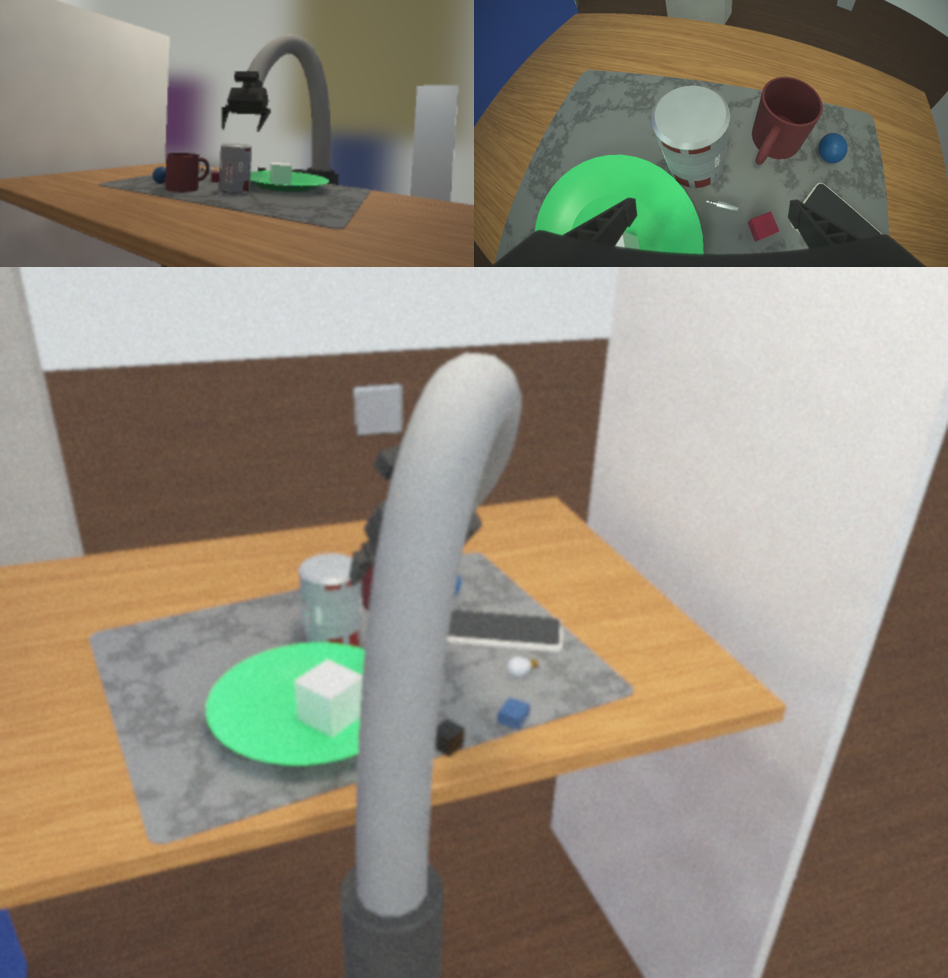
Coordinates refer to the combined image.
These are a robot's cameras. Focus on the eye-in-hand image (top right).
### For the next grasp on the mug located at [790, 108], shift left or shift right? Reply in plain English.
The mug located at [790, 108] lies to the gripper's right.

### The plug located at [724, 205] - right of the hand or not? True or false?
True

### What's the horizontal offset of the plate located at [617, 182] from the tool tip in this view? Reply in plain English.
Taken left-right from the claw, the plate located at [617, 182] is located 12.4cm left.

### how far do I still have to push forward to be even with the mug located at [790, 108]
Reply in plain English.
Only counting the approach direction, the mug located at [790, 108] is forward of the fingertip plane by 19.8cm.

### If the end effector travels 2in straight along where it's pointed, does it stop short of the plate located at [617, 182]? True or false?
True

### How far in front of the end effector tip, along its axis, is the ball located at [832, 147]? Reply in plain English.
The remaining forward travel before the fingers are even with the ball located at [832, 147] is 14.5cm.

